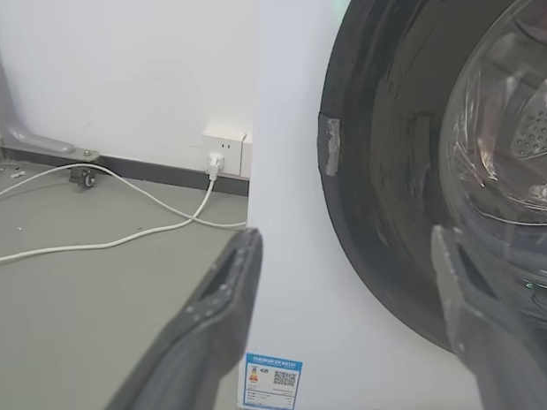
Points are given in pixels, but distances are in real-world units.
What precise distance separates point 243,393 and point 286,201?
1.042ft

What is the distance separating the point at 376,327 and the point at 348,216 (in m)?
0.175

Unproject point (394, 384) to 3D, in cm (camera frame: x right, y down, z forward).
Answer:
(15.2, 22.9, 52.6)

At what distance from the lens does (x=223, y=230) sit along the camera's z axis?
103.4cm

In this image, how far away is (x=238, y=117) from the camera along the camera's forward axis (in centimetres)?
106.0

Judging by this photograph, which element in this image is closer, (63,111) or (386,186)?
(386,186)

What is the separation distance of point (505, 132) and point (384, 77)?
148 mm

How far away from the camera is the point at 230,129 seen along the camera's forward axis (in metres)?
1.083

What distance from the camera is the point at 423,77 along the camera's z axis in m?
0.313

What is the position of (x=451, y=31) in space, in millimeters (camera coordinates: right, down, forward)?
(125, -125, 292)

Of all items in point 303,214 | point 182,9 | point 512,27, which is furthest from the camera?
point 182,9

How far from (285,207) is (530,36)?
0.256 metres

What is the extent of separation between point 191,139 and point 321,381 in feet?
2.416

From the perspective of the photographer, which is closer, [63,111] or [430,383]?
[430,383]

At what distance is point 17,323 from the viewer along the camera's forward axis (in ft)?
2.571

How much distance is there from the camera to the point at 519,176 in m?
0.392

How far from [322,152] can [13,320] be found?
68.6 cm

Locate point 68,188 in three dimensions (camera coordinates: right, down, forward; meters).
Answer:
(-0.489, -0.039, 1.152)

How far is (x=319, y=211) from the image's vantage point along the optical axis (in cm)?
40.9

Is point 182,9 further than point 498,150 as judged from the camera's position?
Yes

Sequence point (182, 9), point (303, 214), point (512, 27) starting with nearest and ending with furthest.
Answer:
point (512, 27), point (303, 214), point (182, 9)

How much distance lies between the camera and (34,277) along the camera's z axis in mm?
880

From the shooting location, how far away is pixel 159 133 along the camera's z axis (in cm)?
112.7
